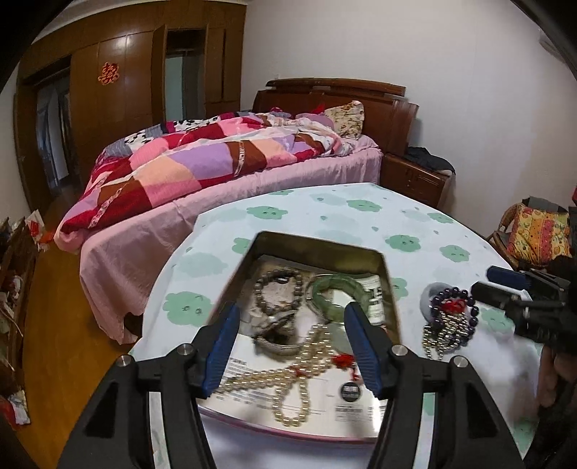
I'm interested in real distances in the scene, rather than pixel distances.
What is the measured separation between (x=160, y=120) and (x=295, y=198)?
2894 mm

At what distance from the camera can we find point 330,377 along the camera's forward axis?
16.0cm

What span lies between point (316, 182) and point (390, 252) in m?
0.882

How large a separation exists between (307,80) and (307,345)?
253.6 centimetres

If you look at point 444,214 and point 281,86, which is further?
point 281,86

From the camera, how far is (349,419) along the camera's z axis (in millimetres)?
128

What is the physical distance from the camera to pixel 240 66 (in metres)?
2.542

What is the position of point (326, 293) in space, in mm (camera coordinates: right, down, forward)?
(39, 50, 241)

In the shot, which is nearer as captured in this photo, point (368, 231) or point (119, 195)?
point (368, 231)

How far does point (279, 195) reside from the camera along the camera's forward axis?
0.418 metres

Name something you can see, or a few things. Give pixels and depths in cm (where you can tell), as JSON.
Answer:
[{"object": "glossy wardrobe", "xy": [119, 83]}, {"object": "tin box", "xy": [321, 250], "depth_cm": 25.3}, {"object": "pearl necklace", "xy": [289, 382]}]

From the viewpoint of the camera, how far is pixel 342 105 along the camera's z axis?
160.9 cm

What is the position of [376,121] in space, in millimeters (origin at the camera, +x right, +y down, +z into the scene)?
(695, -1041, 1497)

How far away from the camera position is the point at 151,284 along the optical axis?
696 millimetres

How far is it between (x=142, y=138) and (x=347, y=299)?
6.031 ft

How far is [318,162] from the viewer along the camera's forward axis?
45.42 inches

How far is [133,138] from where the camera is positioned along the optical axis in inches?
50.88

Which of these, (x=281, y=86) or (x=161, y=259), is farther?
(x=281, y=86)
